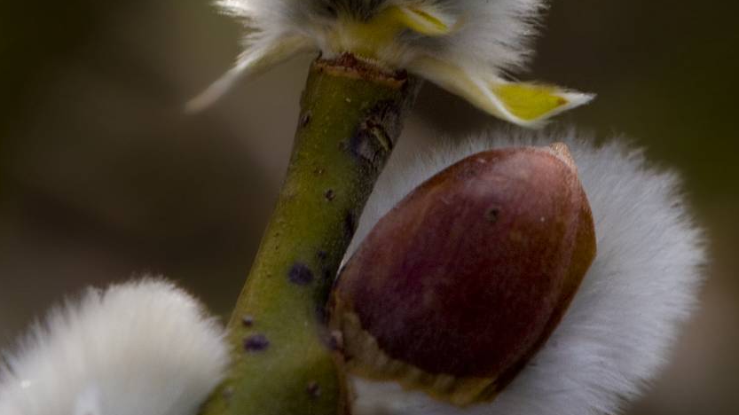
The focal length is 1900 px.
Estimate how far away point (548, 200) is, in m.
0.068
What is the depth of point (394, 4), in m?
0.072
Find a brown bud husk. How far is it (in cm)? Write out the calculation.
Pixel: (467, 275)
Edge pixels: (357, 374), (575, 170)
Size in pixels = √((575 - 357)² + (374 - 170)²) = 299 px
True size ≈ 1.1 cm
Depth = focal length × true size / size in pixels = 1900 × 1.1 / 299 = 7.0 cm
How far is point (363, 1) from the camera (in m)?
0.073
